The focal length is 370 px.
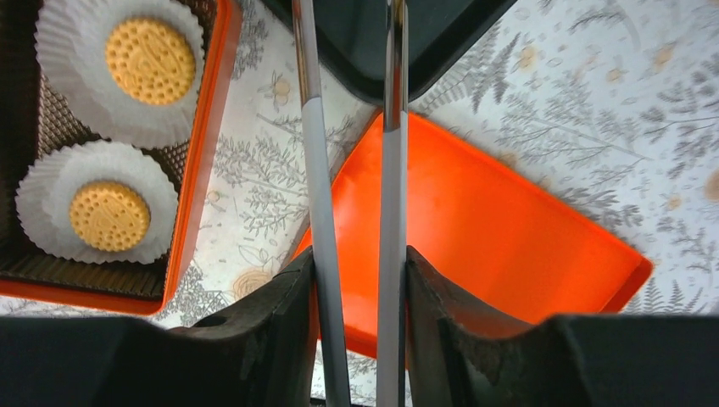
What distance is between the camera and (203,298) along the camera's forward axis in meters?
0.30

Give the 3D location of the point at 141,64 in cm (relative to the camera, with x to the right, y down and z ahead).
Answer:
(-13.0, -8.4, 21.3)

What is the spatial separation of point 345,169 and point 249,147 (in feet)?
0.23

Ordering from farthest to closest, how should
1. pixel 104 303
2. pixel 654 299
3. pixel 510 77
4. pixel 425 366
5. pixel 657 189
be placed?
pixel 654 299 → pixel 657 189 → pixel 510 77 → pixel 104 303 → pixel 425 366

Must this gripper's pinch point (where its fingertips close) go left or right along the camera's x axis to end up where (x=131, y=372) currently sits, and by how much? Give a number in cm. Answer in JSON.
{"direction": "left", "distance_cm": 2.0}

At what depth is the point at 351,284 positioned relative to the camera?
12.49 inches

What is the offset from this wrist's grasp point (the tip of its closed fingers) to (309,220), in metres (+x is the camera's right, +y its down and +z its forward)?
(-0.042, -0.008, 0.140)

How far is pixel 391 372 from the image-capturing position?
0.12 metres

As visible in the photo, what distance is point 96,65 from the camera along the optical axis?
0.21 metres

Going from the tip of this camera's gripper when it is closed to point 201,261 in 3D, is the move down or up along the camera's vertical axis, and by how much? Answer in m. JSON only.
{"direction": "down", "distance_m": 0.024}

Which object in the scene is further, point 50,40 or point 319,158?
point 50,40

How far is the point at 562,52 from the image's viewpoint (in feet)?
0.89

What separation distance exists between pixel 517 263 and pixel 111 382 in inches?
13.85

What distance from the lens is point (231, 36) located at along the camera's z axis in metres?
0.20

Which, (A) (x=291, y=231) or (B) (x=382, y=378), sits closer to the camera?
(B) (x=382, y=378)

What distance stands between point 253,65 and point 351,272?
176 millimetres

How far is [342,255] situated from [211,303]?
116 mm

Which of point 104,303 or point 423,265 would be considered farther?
point 104,303

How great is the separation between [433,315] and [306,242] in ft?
0.73

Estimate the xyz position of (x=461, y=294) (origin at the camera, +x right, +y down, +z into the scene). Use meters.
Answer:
(0.025, 0.022, 0.093)

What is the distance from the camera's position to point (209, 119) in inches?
7.90

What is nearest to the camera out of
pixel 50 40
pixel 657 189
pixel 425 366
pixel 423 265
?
pixel 425 366

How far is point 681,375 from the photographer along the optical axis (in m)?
0.03

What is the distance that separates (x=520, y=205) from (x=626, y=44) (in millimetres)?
144

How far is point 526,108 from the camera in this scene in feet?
0.93

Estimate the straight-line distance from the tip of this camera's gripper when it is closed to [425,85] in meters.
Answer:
0.14

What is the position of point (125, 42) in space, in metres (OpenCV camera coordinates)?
(-0.136, -0.094, 0.208)
